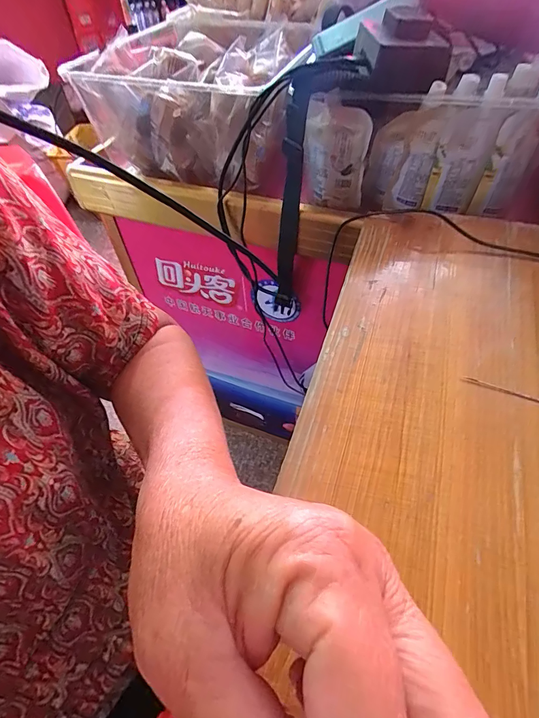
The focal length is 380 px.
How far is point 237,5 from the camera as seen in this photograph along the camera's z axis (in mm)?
661

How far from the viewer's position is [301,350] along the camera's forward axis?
72.6 cm

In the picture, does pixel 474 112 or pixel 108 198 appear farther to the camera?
pixel 108 198

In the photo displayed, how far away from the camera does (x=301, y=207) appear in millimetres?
500

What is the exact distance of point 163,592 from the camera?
0.332ft

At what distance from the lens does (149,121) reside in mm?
521

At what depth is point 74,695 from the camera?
26.2cm

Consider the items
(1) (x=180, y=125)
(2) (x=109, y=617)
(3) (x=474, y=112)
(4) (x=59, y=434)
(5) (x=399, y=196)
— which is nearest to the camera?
(4) (x=59, y=434)

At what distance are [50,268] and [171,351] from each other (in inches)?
3.54

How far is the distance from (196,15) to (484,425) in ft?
2.755

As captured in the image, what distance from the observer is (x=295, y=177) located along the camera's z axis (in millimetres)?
487

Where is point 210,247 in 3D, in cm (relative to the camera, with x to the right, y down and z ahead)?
(-9.4, -17.7, 61.0)

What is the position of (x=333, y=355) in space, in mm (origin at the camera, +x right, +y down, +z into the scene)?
(52, -2, 312)

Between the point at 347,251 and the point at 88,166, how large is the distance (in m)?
0.435

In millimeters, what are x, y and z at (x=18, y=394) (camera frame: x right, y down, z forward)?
(-136, 19, 207)

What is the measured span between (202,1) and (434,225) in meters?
0.655

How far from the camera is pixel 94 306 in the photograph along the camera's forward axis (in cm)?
23.3

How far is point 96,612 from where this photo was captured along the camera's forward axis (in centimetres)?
27.9

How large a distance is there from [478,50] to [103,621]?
0.737 metres

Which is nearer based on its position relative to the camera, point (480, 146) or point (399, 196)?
point (480, 146)

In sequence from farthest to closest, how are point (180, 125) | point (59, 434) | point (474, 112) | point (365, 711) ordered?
point (180, 125) > point (474, 112) > point (59, 434) > point (365, 711)

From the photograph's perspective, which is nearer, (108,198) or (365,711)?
(365,711)

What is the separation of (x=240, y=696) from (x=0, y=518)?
16.8 centimetres
